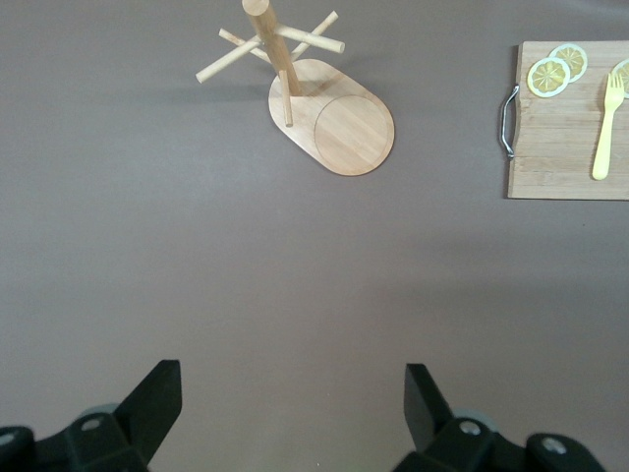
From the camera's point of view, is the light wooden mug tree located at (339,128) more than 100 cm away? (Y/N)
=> N.
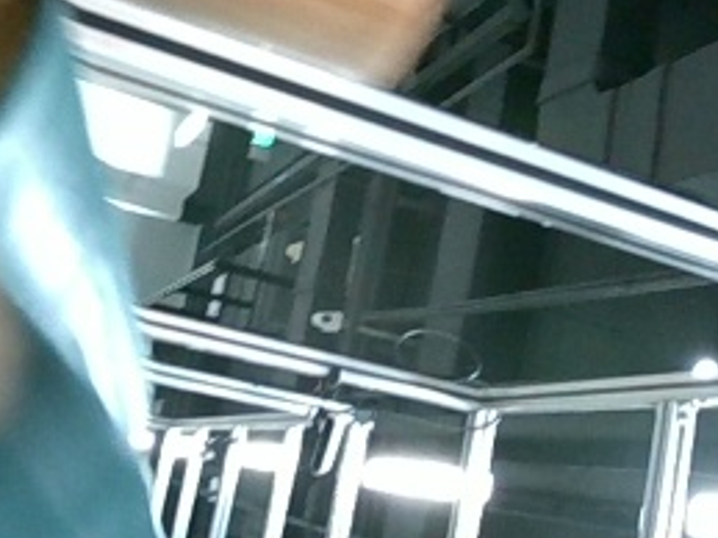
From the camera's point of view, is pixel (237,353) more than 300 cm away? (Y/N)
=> N.
